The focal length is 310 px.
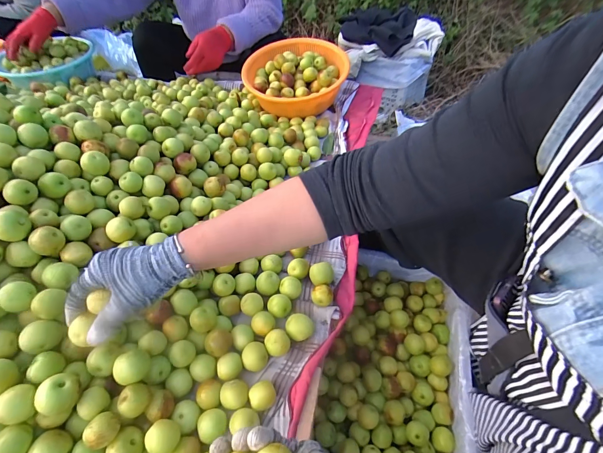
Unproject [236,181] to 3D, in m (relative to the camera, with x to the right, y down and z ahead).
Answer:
(-0.127, -0.088, 0.613)

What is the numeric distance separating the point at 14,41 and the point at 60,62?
0.316ft

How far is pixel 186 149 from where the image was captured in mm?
557

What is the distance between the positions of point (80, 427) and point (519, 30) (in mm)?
2440

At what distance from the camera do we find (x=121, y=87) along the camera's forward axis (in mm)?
880

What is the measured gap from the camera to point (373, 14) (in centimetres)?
164.5

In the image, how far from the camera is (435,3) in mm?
1815

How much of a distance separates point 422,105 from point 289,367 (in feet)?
5.017

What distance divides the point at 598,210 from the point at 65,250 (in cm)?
50.0

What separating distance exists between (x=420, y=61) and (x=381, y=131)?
1.202ft

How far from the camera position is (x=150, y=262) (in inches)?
12.00

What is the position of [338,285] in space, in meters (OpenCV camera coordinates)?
(0.058, 0.092, 0.486)

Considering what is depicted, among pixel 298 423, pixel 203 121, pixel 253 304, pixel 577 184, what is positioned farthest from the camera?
pixel 203 121

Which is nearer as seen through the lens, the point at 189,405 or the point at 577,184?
the point at 577,184

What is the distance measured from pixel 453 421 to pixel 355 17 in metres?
1.779

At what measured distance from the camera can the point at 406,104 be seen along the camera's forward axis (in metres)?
1.580

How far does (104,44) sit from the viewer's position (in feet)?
4.496

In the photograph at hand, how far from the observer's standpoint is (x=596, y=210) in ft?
0.485

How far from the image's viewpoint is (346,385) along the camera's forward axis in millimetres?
520

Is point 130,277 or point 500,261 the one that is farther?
point 500,261

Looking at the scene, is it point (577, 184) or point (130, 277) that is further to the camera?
point (130, 277)

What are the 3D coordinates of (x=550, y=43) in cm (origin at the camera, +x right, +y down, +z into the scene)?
(16.0, -11.8, 20.0)

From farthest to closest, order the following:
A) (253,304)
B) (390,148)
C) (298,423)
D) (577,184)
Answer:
(253,304) > (298,423) > (390,148) > (577,184)
